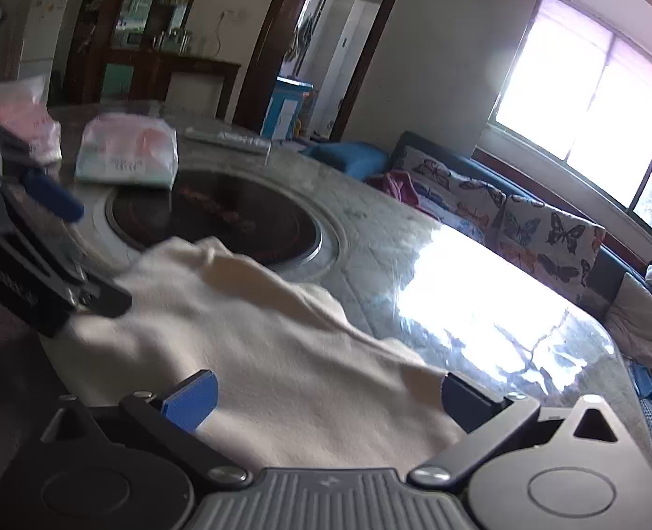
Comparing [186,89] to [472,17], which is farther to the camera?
[186,89]

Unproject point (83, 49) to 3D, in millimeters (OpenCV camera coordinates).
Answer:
(-2861, -2636, 2777)

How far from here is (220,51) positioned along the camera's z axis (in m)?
2.18

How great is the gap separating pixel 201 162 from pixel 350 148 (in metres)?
1.16

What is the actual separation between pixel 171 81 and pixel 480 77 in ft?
7.40

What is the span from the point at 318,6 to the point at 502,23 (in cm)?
266.5

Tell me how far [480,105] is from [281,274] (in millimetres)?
1893

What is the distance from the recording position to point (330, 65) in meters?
3.78

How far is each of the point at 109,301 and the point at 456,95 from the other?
203.3 centimetres

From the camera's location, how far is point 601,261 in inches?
57.86

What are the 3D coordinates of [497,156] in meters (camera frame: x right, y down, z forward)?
(1.213, -0.796, 2.185)

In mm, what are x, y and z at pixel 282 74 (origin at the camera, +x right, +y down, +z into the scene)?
(-490, -2134, 3456)

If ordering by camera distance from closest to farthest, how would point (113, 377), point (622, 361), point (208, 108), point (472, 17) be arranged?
point (113, 377) → point (622, 361) → point (472, 17) → point (208, 108)

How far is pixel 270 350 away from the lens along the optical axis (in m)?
0.18

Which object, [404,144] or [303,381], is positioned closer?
[303,381]

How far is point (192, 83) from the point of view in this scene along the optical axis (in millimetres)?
2316

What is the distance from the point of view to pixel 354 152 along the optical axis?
149.1 cm

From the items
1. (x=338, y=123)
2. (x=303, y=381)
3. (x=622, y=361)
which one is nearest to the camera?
(x=303, y=381)

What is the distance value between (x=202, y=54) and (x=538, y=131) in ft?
8.55

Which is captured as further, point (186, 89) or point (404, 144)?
point (186, 89)

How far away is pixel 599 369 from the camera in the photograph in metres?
0.35

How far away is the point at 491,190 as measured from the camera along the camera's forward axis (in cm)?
162.3

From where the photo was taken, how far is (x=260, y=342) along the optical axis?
186mm
